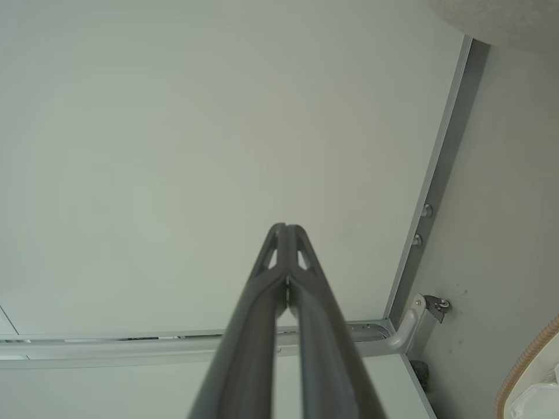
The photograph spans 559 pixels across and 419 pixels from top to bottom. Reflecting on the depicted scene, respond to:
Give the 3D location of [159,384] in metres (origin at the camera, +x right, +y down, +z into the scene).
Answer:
(-0.306, 0.449, 0.720)

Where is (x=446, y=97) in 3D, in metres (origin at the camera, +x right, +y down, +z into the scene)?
(0.363, -0.243, 0.615)

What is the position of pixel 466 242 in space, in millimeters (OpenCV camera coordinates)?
(442, 78, 673)

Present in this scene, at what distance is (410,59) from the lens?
57.3cm

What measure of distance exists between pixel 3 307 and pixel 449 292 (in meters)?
1.252

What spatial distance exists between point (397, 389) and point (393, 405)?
0.049m

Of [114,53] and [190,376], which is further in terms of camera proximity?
[190,376]

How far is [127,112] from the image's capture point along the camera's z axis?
22.81 inches

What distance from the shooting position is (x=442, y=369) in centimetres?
76.8

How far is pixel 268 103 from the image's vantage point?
59.5cm

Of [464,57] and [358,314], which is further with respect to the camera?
[358,314]

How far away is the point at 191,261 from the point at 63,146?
1.294ft

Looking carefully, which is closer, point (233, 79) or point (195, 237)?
point (233, 79)

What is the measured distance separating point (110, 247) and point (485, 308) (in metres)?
0.900

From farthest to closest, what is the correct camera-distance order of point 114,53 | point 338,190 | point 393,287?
point 393,287
point 338,190
point 114,53

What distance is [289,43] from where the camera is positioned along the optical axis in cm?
54.4

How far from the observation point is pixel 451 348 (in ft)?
2.391

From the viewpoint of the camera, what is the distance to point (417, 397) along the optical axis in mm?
714

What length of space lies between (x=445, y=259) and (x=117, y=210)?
83.7 centimetres

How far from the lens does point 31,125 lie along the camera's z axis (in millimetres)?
573

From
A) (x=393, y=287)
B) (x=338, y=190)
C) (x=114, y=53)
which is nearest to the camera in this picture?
(x=114, y=53)

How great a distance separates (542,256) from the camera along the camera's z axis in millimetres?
490

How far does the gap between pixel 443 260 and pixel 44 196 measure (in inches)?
39.48
